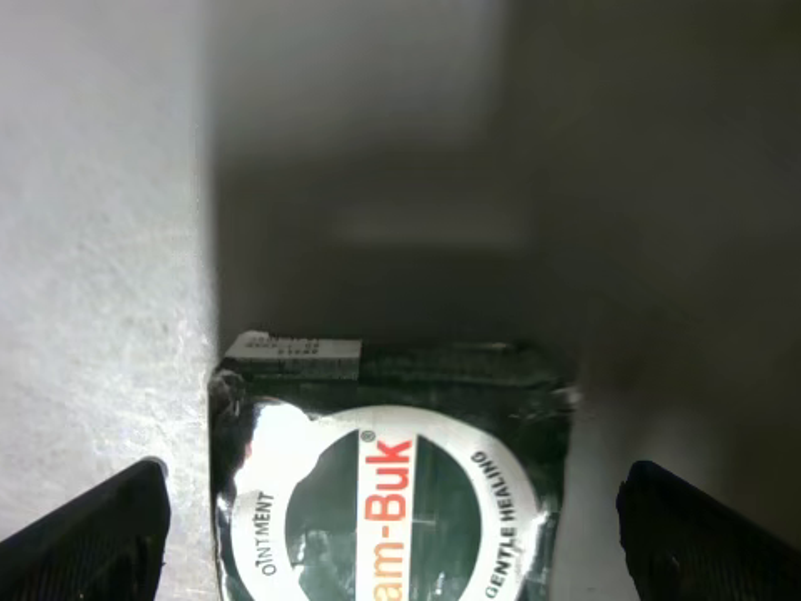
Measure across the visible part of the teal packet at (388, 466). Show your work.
Physical span ~ 5.9 cm
Endpoints: (211, 466), (563, 466)
Apparent span = 563 - 211 = 352 px
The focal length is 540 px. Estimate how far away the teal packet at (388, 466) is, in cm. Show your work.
Distance from the camera = focal length * physical span / apparent span = 540 * 5.9 / 352 = 9.1 cm
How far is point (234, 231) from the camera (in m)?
0.104
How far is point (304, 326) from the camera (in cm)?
11.0
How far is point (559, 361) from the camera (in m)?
0.112
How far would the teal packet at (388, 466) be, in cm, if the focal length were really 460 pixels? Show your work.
Distance from the camera = focal length * physical span / apparent span = 460 * 5.9 / 352 = 7.7 cm
